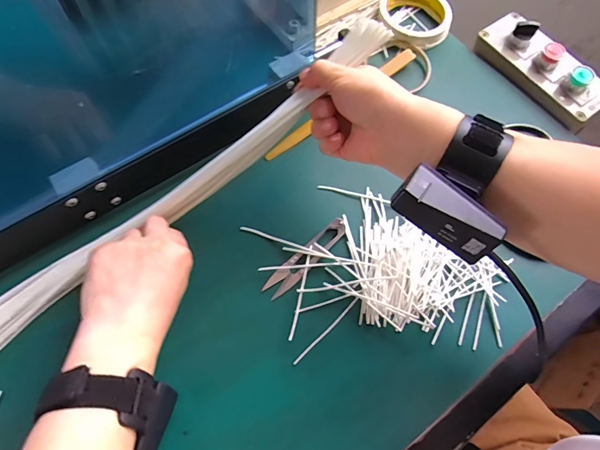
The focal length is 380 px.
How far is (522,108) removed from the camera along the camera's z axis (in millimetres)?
466

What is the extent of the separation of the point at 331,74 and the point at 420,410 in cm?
30.3

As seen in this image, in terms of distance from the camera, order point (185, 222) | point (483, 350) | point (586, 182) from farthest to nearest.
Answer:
point (185, 222)
point (483, 350)
point (586, 182)

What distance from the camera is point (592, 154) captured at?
0.223 metres

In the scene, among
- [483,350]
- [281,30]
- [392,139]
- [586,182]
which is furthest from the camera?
[281,30]

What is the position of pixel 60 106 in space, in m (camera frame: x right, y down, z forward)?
(-0.219, -0.109, 0.376)

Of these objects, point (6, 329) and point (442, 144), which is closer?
point (442, 144)

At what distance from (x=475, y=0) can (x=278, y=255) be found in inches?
48.48

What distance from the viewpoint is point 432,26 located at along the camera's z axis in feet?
1.641

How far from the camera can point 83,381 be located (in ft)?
0.806

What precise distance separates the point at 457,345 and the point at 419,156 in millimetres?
194

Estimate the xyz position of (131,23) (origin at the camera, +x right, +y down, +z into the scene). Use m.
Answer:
(-0.208, -0.252, 0.502)

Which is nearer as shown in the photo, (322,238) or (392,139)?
(392,139)

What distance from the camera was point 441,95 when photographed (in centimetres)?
51.5

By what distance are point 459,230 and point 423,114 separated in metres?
0.081

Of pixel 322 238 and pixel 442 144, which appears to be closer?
pixel 442 144

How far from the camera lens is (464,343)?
344mm

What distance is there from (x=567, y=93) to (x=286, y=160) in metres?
0.349

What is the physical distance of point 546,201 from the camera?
22.7 cm

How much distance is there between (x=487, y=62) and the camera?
48.8 cm

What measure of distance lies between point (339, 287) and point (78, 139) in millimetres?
283

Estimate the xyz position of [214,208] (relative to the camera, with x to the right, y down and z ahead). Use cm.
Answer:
(-8.6, -1.7, 40.2)

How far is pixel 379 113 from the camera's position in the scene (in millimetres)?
264
